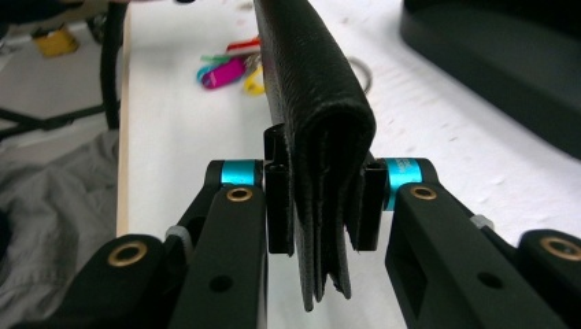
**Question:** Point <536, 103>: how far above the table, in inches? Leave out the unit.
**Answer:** 0.8

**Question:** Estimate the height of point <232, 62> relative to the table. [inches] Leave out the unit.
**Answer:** 0.6

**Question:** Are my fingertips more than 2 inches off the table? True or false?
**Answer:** true

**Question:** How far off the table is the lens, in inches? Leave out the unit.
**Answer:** 6.0

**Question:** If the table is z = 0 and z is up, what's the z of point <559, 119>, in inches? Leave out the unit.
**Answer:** 0.8

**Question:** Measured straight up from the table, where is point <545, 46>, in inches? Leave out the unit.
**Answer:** 0.0

